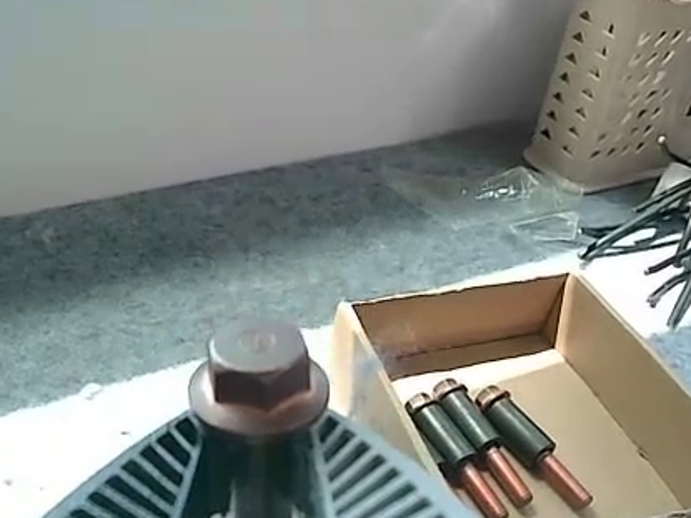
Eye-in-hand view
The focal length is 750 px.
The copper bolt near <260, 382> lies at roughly 11 cm from the camera.
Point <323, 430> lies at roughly 11 cm from the camera.
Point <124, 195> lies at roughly 53 cm from the camera.
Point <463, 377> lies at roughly 44 cm from the camera.
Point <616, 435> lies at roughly 42 cm from the camera.
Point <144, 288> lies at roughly 46 cm from the camera.
